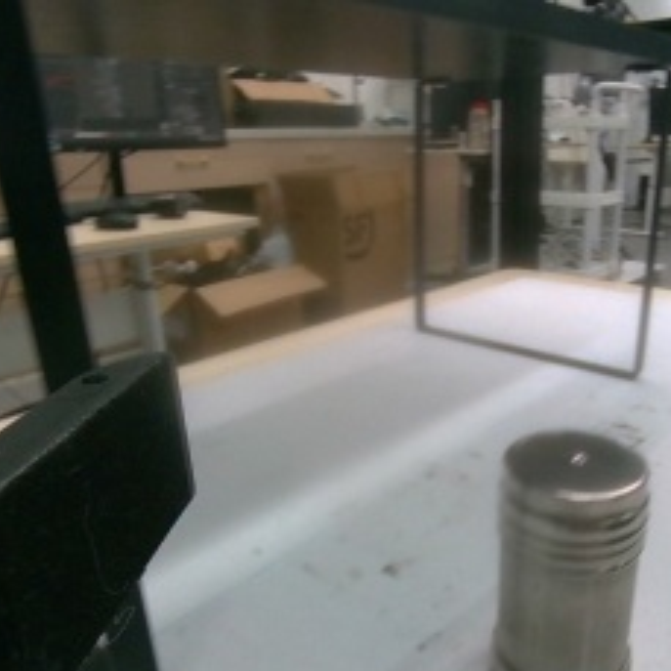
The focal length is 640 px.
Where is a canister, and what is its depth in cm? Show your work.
Location: (569, 564)
Endpoints: (499, 563), (637, 570)
Apparent size = sqrt((637 - 499)^2 + (570 - 563)^2) = 138 px
Real size ≈ 3.7 cm
Distance from the camera = focal length * real size / apparent size = 640 * 3.7 / 138 = 17.2 cm
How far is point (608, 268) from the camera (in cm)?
315.9
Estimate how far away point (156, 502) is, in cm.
7.9
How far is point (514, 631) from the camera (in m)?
0.18
